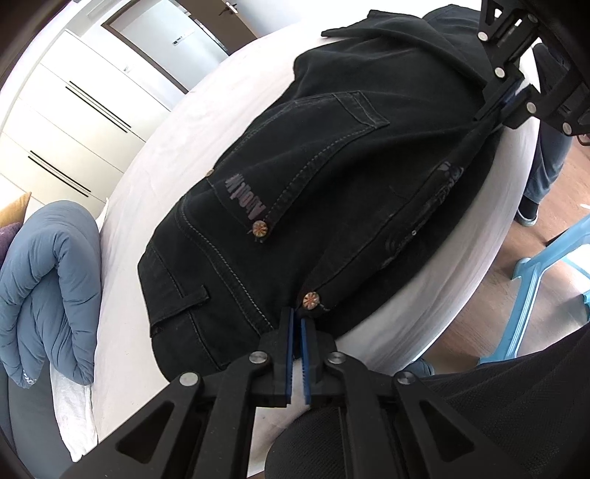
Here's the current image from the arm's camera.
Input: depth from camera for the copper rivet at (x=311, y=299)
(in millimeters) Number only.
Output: 113
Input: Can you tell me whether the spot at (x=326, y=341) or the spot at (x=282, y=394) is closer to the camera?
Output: spot at (x=282, y=394)
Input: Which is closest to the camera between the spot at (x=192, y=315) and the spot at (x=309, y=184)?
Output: spot at (x=309, y=184)
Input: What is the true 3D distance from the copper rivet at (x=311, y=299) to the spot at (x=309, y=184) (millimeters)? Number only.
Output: 63
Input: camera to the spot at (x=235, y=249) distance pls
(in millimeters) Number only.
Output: 142
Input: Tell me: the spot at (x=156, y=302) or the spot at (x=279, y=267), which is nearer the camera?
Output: spot at (x=279, y=267)
